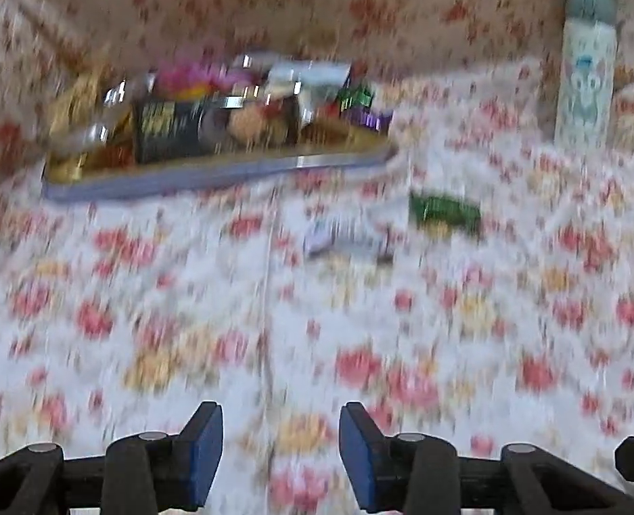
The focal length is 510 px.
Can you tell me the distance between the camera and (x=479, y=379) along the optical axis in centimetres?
27.9

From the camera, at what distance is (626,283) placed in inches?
13.37

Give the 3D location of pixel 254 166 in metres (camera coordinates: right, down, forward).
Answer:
(-0.050, -0.073, 0.397)

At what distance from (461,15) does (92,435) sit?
0.54 m

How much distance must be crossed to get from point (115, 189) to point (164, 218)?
51 millimetres

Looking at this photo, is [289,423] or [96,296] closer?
[289,423]

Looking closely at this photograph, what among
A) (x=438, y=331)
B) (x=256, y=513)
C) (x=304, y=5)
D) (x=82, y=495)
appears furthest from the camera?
(x=304, y=5)

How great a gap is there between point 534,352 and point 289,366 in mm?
155

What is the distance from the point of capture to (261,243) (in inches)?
14.25

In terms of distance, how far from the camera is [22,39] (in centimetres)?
40.8

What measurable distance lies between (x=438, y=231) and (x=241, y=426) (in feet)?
0.71

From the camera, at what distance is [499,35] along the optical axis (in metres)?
0.54

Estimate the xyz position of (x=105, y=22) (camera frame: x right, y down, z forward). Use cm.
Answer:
(-22.5, -26.2, 47.5)

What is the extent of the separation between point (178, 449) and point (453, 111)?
54.6cm

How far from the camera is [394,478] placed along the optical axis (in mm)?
94

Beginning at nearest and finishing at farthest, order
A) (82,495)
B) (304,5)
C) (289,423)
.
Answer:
(82,495) → (289,423) → (304,5)

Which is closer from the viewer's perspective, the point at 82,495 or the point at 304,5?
the point at 82,495

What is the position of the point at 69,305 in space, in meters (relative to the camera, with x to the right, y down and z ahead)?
(-0.164, 0.030, 0.306)

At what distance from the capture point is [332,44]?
538 mm

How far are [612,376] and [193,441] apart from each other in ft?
0.93

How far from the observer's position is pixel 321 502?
219mm

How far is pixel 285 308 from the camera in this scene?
316mm

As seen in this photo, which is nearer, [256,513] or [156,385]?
[256,513]
